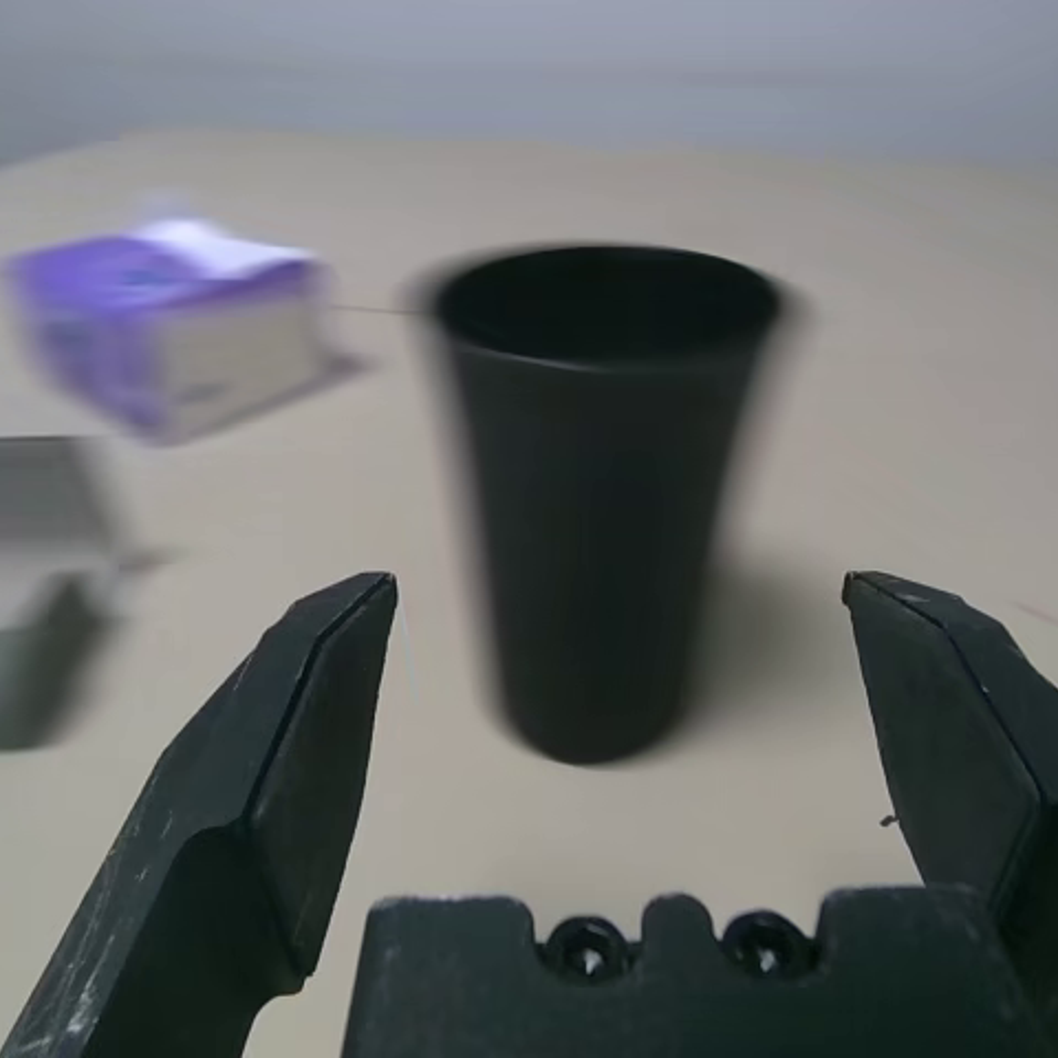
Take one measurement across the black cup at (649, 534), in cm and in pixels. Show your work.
True size ≈ 12.1 cm
Edge pixels: (597, 245), (681, 705)
Apparent size = √((681 - 597)² + (705 - 245)²) = 468 px
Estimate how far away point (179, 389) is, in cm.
37.2
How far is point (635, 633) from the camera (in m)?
0.20
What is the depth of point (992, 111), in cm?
90.0
